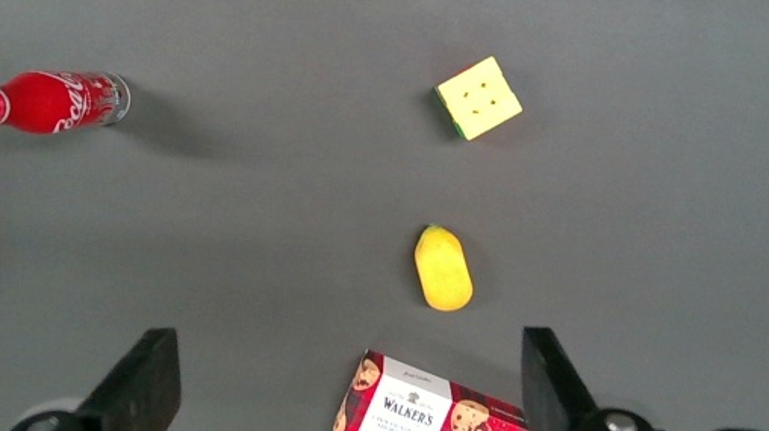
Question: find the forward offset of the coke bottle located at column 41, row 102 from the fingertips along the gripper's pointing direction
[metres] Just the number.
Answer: 0.260

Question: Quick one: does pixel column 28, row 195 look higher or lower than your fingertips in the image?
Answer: higher

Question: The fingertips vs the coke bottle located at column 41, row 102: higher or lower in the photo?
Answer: lower

